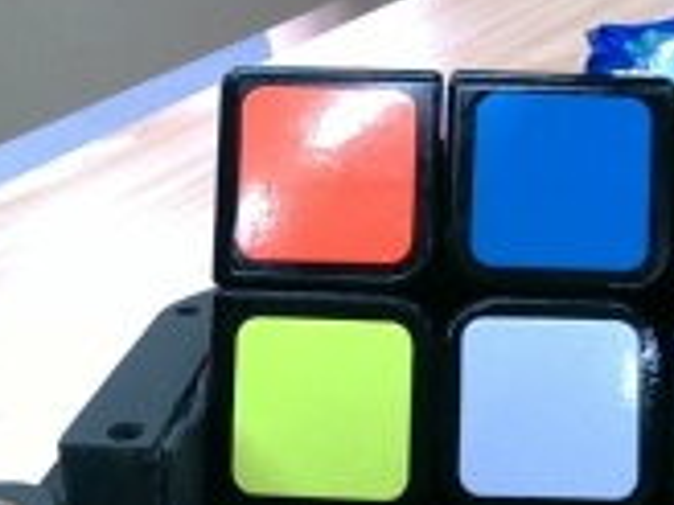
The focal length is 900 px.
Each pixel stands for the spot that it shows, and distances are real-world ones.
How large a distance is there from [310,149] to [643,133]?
3.0 cm

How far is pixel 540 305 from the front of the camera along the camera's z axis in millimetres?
79

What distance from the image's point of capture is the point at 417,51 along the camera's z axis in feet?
1.705

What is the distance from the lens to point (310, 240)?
8.3 cm

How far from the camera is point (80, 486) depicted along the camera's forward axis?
0.242ft

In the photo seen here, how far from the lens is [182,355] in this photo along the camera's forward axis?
0.090 meters

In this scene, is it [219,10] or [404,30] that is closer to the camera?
[404,30]

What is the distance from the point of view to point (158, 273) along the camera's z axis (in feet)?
1.197

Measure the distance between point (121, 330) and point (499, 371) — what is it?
0.271 metres

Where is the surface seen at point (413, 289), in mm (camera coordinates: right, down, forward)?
(7, 3, 82)

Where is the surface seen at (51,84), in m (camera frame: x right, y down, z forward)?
(-0.477, -0.281, 1.597)

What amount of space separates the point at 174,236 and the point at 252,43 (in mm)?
1480

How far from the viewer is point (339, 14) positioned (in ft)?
6.246

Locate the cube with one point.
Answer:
(552, 412)

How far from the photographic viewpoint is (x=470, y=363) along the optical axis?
0.079 m

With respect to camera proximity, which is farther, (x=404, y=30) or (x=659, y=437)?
(x=404, y=30)

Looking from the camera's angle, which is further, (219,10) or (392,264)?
(219,10)

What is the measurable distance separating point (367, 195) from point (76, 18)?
161.8cm
